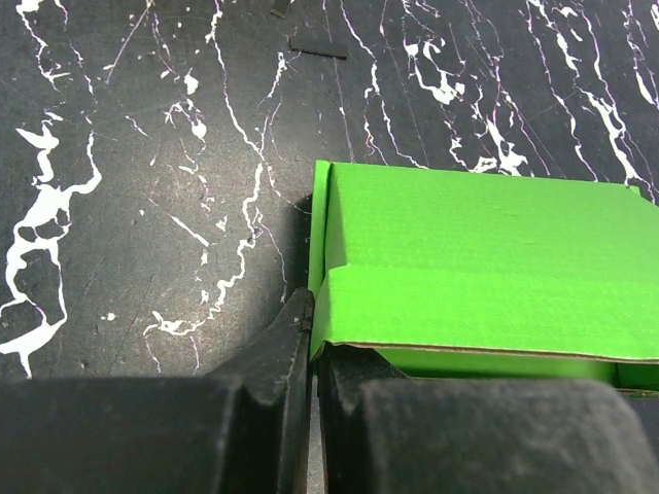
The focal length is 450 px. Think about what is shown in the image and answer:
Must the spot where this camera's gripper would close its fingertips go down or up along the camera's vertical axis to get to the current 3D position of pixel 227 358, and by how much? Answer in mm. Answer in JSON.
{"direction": "down", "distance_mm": 21}

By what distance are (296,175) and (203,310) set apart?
0.07m

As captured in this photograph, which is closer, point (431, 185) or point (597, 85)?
point (431, 185)

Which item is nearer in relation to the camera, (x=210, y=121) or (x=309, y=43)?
(x=210, y=121)

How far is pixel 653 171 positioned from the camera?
0.29m

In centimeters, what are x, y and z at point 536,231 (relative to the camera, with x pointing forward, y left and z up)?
(13.4, -6.2, 0.5)

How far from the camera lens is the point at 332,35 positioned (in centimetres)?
22.6

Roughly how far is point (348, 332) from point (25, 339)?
113mm

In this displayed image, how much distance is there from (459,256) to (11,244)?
14.1cm

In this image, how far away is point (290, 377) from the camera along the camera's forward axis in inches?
3.20

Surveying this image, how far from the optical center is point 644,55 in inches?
13.20

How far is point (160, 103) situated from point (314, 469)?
153 millimetres

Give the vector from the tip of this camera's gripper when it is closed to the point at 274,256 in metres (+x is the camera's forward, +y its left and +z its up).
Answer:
(0.027, 0.016, 0.015)

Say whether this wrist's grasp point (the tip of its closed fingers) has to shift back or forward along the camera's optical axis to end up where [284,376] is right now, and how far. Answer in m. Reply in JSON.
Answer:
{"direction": "back", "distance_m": 0.068}

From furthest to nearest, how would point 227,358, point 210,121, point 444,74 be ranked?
point 444,74 > point 210,121 > point 227,358

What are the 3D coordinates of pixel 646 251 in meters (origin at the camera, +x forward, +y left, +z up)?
(0.128, -0.090, -0.001)

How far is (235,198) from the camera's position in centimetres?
17.9

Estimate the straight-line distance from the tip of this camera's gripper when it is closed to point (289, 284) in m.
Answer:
0.03

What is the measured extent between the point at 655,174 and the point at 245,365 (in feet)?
1.04

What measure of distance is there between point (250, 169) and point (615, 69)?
283 mm

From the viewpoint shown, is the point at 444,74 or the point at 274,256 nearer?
the point at 274,256

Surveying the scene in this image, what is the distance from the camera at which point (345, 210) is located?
13.4 cm

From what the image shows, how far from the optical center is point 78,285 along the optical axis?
0.15 meters

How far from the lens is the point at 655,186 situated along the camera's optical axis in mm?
287

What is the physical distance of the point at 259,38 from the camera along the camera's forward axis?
209 mm

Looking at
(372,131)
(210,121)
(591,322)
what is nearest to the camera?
(591,322)

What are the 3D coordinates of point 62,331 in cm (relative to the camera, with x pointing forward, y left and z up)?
(14.1, 8.7, -2.8)
